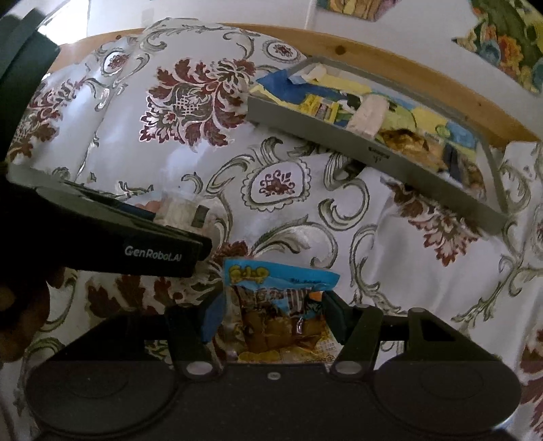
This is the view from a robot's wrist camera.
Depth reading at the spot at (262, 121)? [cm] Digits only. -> 29.8
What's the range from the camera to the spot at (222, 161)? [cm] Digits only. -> 29.9
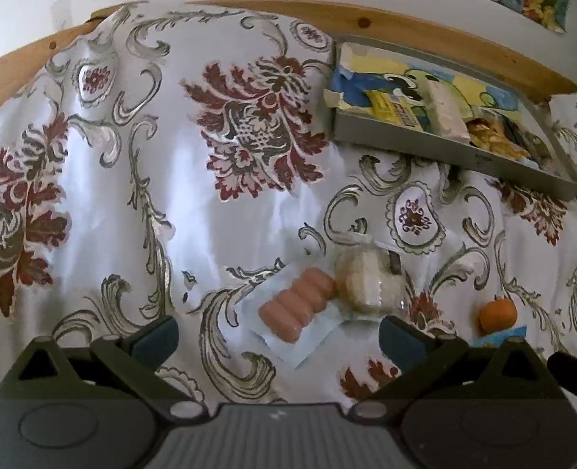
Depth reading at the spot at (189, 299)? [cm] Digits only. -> 20.1
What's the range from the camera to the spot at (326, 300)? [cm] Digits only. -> 23.7
